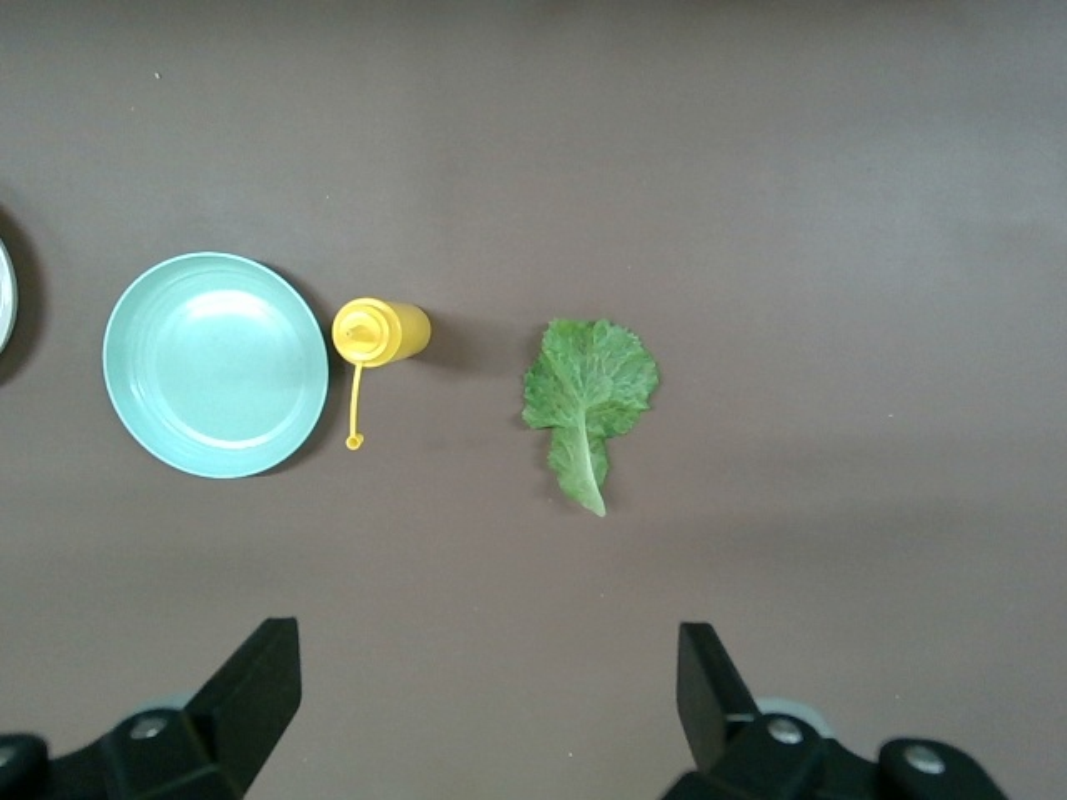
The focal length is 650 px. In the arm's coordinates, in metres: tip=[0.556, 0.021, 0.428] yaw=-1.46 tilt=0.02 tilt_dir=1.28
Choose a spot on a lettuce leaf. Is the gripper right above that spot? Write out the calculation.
Lettuce leaf: pixel (594, 375)
Going straight down, the gripper lands at: (529, 418)
Offset right in the picture: about 0.058 m
Offset up in the picture: about 0.038 m
Picture right, in the arm's axes = (cos(yaw), sin(yaw)) = (cos(-1.46), sin(-1.46)) = (0.111, -0.994)
Picture up, in the arm's axes = (-sin(yaw), cos(yaw)) = (0.994, 0.111)
Move = offset right * picture right + offset up * picture up = 0.058 * (0.111, -0.994) + 0.038 * (0.994, 0.111) = (0.044, -0.053) m
Target = tip + move = (0.556, 0.021) + (0.044, -0.053) = (0.600, -0.032) m
Length of the move = sqrt(0.044^2 + (-0.053)^2) = 0.069 m
Lined up (within 0.02 m)? 0.069 >= 0.02, so no
